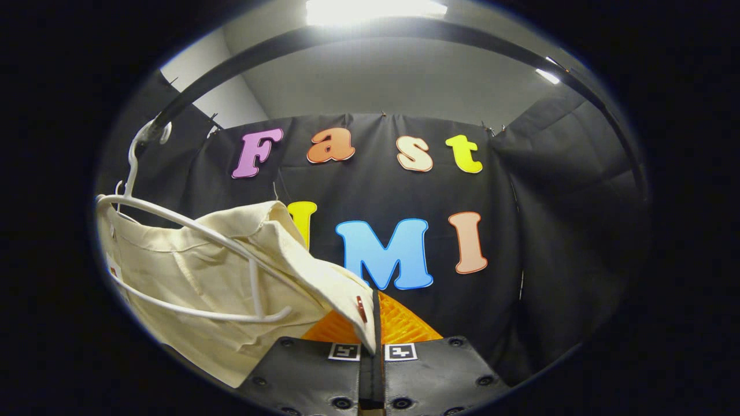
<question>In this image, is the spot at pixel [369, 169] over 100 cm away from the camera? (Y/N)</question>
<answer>N.</answer>
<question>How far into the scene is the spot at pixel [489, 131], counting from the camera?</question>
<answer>Somewhere near 90.7 cm.</answer>
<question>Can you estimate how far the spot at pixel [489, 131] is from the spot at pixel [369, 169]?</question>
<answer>Approximately 87.3 cm.</answer>
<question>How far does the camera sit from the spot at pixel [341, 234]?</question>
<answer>It's about 65.8 cm away.</answer>
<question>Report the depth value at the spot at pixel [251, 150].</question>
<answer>Its depth is about 78.9 cm.</answer>
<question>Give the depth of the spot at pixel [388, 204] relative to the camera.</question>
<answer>Looks like 71.5 cm.</answer>
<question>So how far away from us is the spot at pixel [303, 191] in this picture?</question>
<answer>Maybe 72.3 cm.</answer>
